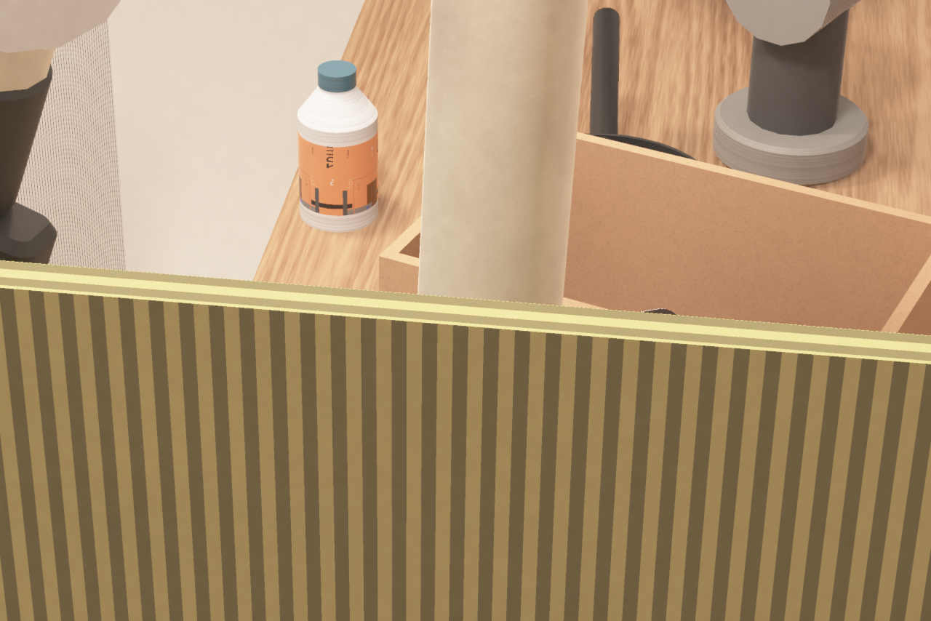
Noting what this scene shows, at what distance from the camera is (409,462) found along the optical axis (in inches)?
36.66

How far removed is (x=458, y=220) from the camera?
107.8 centimetres

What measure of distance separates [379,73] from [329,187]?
11.26 inches

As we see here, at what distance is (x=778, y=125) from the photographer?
75.98 inches

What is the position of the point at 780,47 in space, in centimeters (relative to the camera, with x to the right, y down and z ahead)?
(25.4, -21.2, 189.6)

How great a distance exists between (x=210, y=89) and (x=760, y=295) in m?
2.354

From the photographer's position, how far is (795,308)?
4.961 ft

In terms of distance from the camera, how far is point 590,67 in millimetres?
2113

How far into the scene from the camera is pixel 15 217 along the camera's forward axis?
39.27 inches

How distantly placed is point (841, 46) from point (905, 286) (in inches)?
19.08

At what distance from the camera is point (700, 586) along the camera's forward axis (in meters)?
0.945

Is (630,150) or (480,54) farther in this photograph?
(630,150)

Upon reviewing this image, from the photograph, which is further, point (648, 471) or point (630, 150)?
point (630, 150)

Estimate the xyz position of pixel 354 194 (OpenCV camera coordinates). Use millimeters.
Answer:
(-87, -91, 1841)

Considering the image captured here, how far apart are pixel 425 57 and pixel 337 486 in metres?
1.221

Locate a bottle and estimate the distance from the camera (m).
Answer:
[337, 153], 1.819 m

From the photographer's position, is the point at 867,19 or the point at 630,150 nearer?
the point at 630,150

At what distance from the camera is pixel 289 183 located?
11.512 ft
